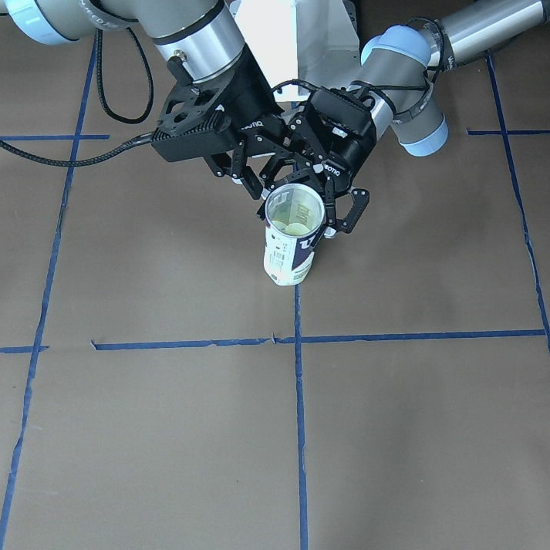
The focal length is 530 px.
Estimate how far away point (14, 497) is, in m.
0.725
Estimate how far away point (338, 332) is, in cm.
84.2
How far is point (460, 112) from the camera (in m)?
1.031
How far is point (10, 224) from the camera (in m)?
0.893
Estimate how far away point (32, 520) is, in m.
0.720
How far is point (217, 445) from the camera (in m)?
0.765
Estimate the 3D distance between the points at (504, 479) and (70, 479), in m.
0.612
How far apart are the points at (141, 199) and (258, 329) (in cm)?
31.8
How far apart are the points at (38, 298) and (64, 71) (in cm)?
47.2
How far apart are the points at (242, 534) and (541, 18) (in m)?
0.893
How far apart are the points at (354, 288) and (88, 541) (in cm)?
51.8
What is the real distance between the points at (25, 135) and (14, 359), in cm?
41.9
